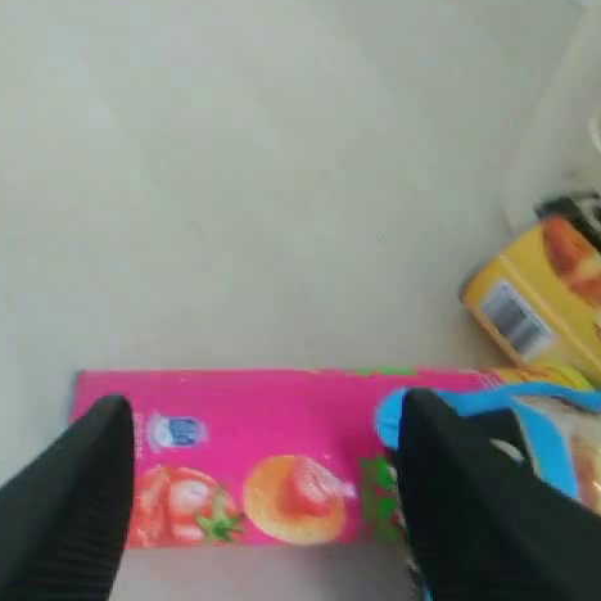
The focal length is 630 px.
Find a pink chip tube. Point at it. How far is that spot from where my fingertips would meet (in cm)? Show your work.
Where the fingertips would meet: at (268, 434), depth ≈ 12.0 cm
Pink chip tube: at (274, 453), depth ≈ 23.2 cm
Ahead = object depth - fingertip depth = 23.2 - 12.0 = 11.2 cm
Right of the fingertips ≈ 0.2 cm
Down from the fingertips ≈ 3.7 cm
Distance = √(ahead² + right² + down²) = √(11.2² + 0.2² + 3.7²) = 11.8 cm
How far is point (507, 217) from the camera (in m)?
0.39
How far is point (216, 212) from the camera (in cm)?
37.4
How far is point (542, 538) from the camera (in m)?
0.07
